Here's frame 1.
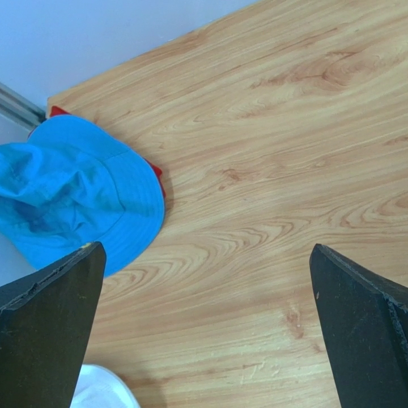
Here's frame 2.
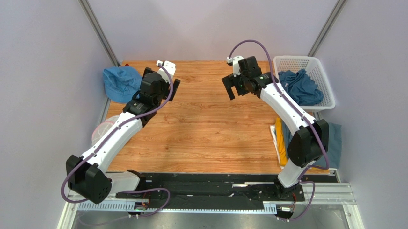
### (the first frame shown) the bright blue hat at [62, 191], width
7.9 inches

